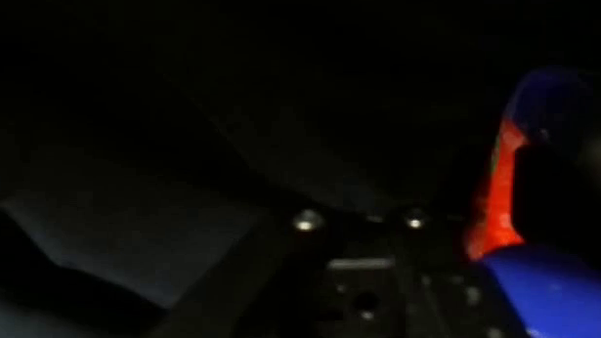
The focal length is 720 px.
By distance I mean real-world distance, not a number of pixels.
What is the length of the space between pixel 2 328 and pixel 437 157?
0.116m

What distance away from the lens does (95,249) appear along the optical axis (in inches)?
7.17

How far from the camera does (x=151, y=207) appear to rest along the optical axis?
0.185 meters

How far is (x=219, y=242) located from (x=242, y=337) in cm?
7.6

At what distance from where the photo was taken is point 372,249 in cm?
11.7

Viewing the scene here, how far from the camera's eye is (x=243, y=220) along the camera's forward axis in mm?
185

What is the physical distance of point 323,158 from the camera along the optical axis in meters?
0.176

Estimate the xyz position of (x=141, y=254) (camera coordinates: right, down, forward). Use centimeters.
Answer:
(-3.8, 2.1, 18.2)

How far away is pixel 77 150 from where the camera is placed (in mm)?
189

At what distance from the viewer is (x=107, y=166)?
0.617 feet

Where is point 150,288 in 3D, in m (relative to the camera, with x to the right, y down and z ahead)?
(-0.036, 0.029, 0.181)

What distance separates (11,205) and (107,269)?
29mm

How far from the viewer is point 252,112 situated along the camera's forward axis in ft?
0.577

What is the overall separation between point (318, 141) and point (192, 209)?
0.037 m

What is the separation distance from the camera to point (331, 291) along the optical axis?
0.109m

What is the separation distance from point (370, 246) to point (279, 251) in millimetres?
15

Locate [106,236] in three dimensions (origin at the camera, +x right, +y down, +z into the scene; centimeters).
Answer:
(-4.7, 1.6, 18.3)
